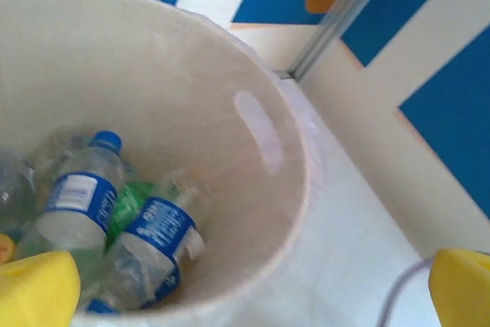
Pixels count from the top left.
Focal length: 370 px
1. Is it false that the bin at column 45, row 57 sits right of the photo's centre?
yes
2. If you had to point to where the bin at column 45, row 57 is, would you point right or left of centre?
left
